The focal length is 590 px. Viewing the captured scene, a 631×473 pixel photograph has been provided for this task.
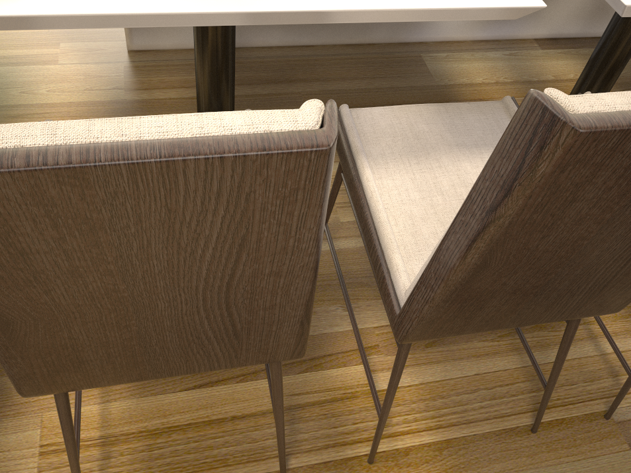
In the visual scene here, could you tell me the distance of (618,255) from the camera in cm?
81

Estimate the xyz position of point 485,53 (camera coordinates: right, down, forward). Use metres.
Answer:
(0.65, -0.70, 2.24)

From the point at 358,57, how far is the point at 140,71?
774 mm

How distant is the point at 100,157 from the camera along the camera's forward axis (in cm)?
44

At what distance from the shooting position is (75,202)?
48 centimetres

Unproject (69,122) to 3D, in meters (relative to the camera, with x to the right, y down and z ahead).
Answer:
(-0.20, -0.09, 0.47)

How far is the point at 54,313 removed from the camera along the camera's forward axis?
0.63 m

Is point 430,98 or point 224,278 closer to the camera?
point 224,278

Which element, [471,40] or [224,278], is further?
[471,40]

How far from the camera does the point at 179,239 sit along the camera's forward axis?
56cm

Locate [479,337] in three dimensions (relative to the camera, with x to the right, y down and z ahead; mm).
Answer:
(399, 245, 1447)

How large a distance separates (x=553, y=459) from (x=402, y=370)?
0.48m

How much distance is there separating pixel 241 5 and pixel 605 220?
0.58 meters

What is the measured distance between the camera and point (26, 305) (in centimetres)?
60

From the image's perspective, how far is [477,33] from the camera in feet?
7.40

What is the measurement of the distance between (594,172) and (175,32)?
1705 millimetres

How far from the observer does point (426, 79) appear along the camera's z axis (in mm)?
2092

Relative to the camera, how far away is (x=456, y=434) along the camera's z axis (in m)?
1.29

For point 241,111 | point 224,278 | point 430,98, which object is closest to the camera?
point 241,111

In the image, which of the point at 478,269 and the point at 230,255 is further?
the point at 478,269

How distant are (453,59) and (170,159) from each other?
1.94m

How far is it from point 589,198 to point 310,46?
166cm

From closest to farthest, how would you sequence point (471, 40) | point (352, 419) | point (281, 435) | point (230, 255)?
point (230, 255), point (281, 435), point (352, 419), point (471, 40)
